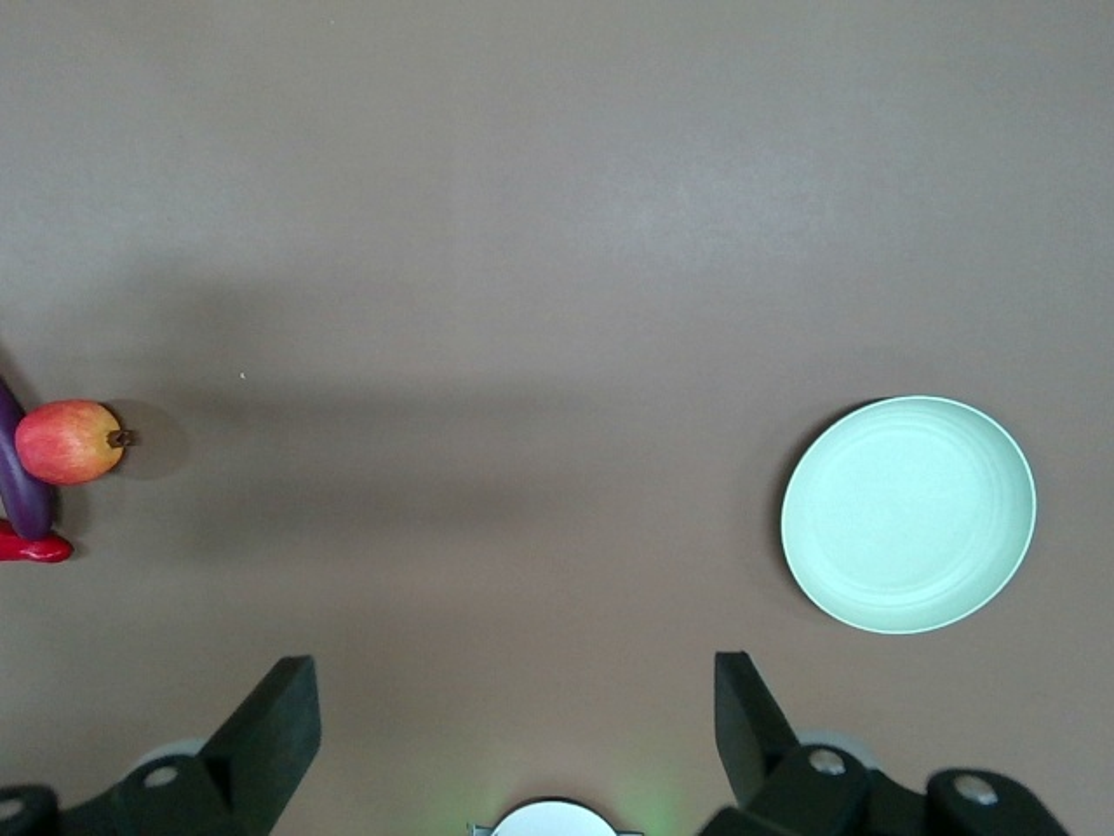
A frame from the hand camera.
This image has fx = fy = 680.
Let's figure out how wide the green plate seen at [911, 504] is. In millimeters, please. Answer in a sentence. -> The real-world width of the green plate seen at [911, 504] is close to 226 mm.
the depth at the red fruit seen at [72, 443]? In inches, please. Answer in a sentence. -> The red fruit seen at [72, 443] sits 23.2 in from the camera.
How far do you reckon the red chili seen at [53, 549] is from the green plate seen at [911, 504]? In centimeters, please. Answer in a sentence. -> The estimated distance from the green plate seen at [911, 504] to the red chili seen at [53, 549] is 81.2 cm.
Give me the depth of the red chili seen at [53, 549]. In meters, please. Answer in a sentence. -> Relative to the camera, the red chili seen at [53, 549] sits at a depth of 0.641 m.
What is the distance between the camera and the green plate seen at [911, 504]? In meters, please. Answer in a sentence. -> From the viewpoint of this photo, the green plate seen at [911, 504] is 0.616 m away.
